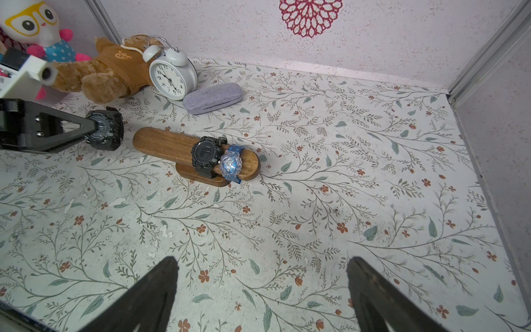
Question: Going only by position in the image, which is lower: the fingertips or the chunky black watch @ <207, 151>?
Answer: The fingertips.

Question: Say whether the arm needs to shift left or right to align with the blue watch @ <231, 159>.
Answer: left

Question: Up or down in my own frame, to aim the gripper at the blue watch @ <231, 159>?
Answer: down

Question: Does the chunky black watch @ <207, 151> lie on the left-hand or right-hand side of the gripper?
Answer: left

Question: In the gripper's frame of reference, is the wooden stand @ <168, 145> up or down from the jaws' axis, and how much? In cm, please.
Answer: 4.2 down

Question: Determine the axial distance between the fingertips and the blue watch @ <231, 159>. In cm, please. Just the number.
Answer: 21.3

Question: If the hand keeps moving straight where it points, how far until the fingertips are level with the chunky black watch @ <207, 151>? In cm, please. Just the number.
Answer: 23.2

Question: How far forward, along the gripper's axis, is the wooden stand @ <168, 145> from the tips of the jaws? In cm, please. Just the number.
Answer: 26.2

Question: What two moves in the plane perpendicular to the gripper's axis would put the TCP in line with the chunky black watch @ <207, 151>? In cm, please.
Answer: 9.9 left, 3.9 down

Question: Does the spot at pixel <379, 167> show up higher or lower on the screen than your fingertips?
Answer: Higher.

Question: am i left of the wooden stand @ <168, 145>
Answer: No.

